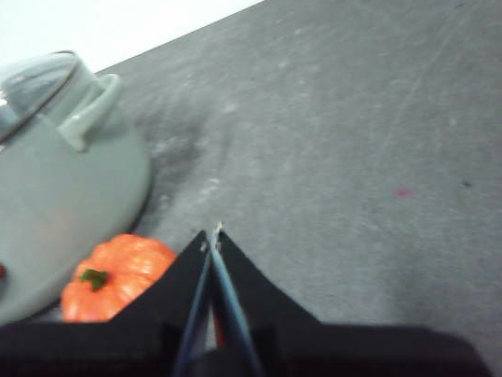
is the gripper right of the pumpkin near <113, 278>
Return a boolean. True
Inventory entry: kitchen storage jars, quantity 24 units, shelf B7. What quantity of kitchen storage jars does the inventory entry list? The entry lists 24 units of kitchen storage jars.
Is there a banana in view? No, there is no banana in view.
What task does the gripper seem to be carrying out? Probably picking up or placing a toy vegetable
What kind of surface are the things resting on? They are resting on a dark grey, slightly scuffed and marked surface.
